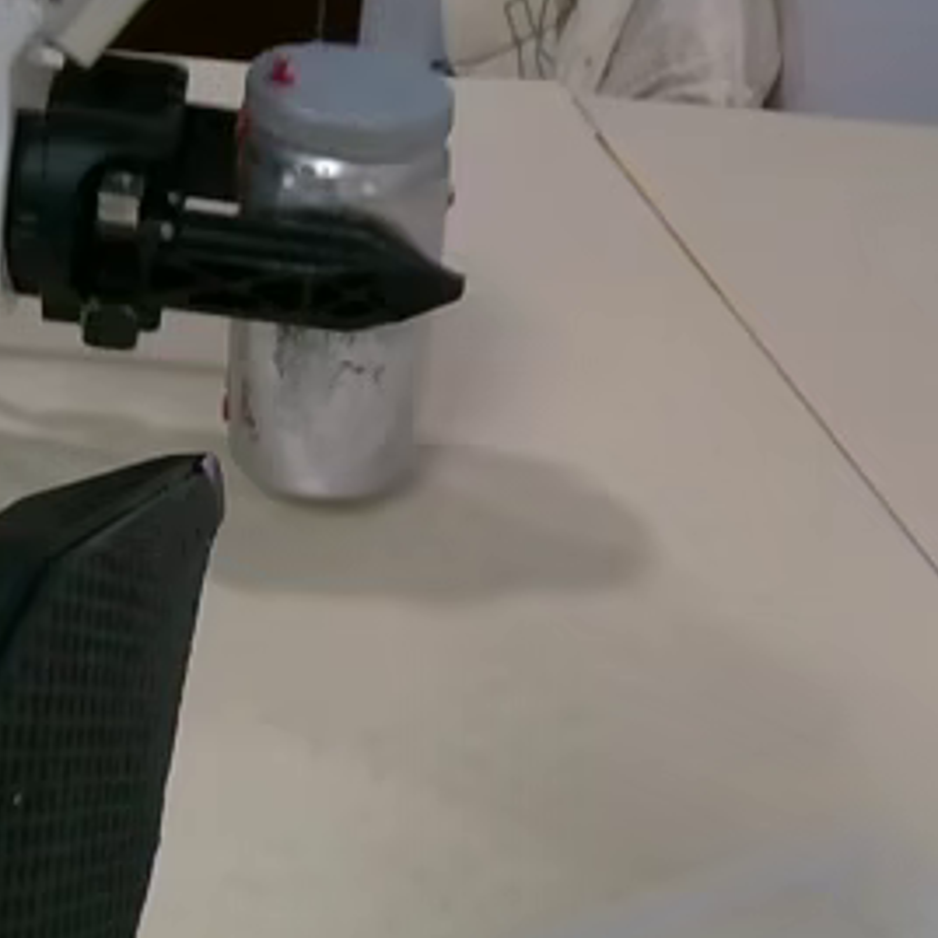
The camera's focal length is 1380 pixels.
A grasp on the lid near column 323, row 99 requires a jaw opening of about 2.0in.
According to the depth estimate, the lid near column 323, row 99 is 13.5in from the camera.
